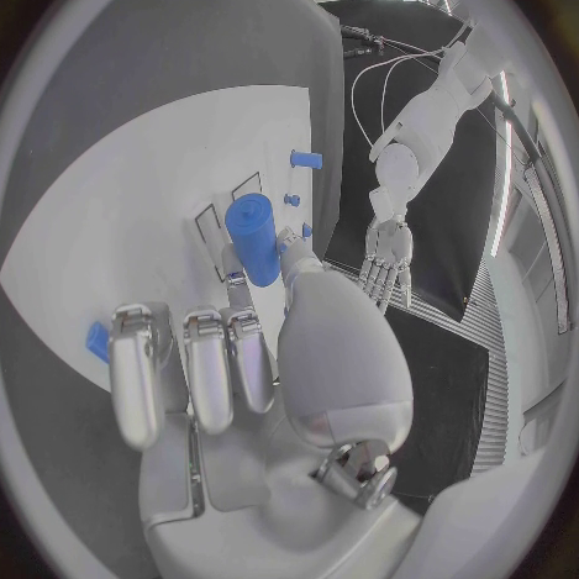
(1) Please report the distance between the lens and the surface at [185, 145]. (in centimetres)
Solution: About 8.6 centimetres from the camera.
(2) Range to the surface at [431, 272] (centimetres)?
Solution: Roughly 79.6 centimetres.
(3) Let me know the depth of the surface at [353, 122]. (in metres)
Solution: Its depth is about 0.545 metres.
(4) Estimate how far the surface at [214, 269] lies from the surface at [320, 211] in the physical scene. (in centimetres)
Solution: Around 37.6 centimetres, point to point.
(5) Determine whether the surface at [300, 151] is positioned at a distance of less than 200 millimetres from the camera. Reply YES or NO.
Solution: NO
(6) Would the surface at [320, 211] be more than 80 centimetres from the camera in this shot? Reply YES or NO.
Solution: NO
